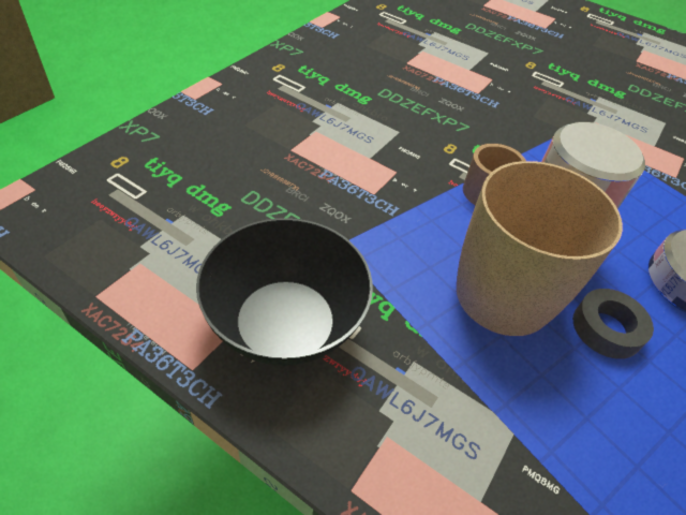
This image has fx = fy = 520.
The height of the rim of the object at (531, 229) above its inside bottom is 10 cm.
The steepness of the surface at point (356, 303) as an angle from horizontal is 64 degrees.
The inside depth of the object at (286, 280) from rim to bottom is 5 cm.
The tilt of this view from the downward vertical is 41 degrees.
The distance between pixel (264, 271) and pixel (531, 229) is 23 cm.
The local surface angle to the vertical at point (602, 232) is 1 degree.
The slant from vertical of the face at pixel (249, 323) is 90 degrees.
